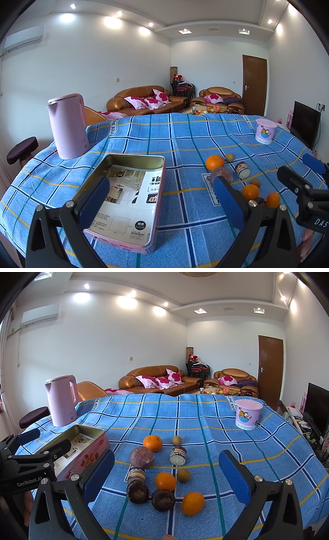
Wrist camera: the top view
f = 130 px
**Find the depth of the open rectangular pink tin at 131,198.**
22.8 centimeters.

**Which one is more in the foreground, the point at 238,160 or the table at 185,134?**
The point at 238,160.

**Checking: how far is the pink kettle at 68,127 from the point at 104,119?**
81.3 centimeters.

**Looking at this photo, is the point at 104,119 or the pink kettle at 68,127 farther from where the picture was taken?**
The point at 104,119.

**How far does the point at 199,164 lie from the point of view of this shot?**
31.7 centimeters.

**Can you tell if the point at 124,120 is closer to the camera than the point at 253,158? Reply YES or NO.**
NO.

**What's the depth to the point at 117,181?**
27.0 centimeters.

